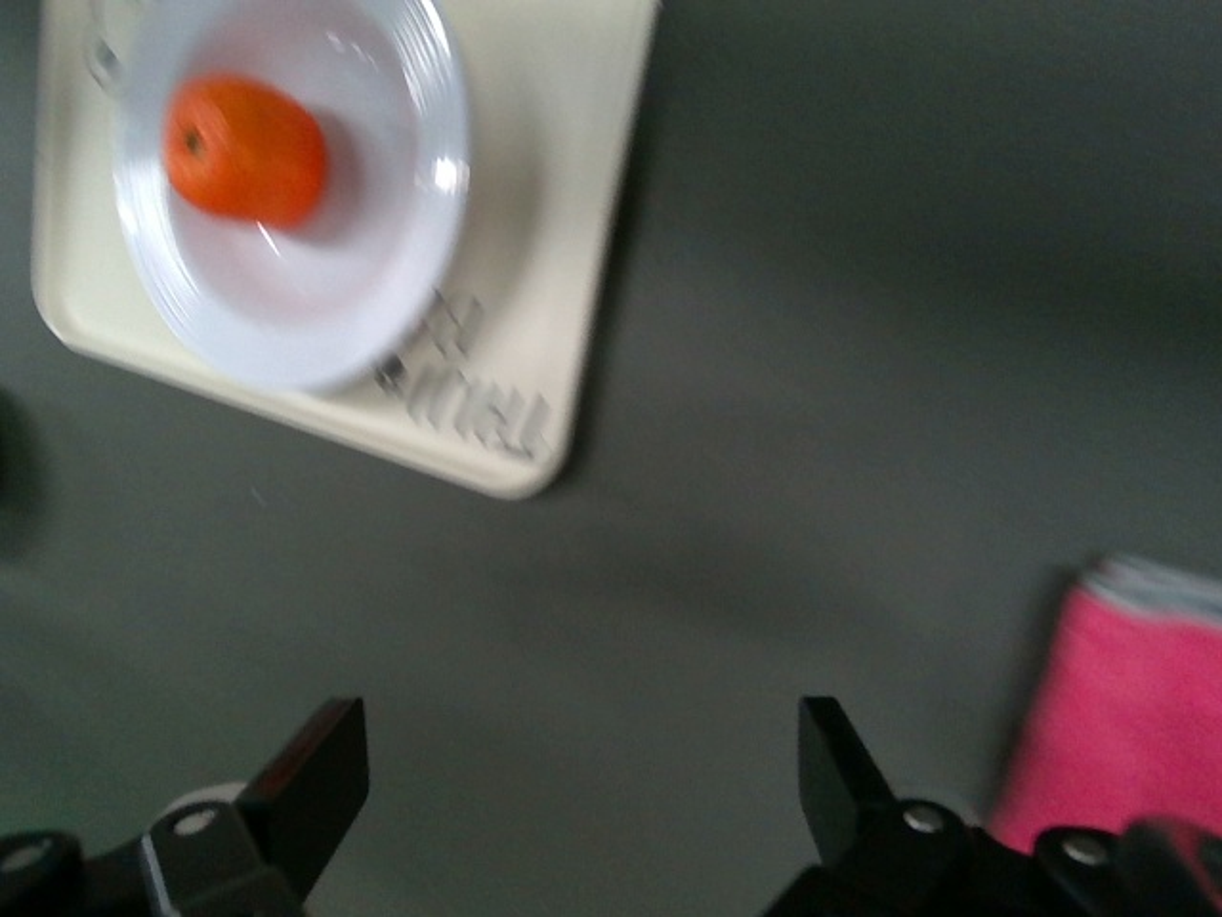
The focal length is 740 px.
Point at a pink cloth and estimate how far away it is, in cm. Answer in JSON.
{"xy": [1117, 709], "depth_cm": 25.8}
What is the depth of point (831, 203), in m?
0.291
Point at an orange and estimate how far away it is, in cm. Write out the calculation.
Position in the image: (241, 151)
Endpoints: (229, 218), (263, 83)
Apparent span = √((263 − 229)² + (218 − 83)²) = 139 px
Physical span ≈ 6.5 cm
Distance = focal length × physical span ÷ apparent span = 740 × 6.5 ÷ 139 = 34.6 cm
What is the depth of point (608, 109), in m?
0.319
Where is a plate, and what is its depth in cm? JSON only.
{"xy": [289, 287], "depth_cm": 40.3}
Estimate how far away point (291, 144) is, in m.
0.352
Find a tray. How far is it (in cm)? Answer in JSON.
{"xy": [556, 230], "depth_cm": 33.6}
